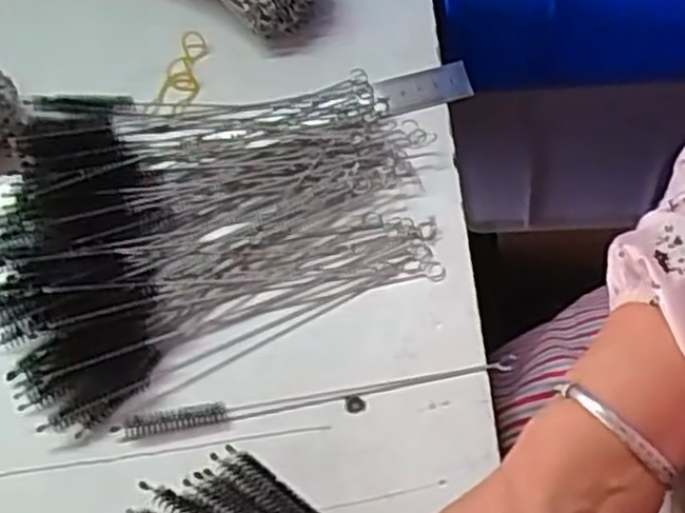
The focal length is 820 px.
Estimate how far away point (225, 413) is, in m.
0.399
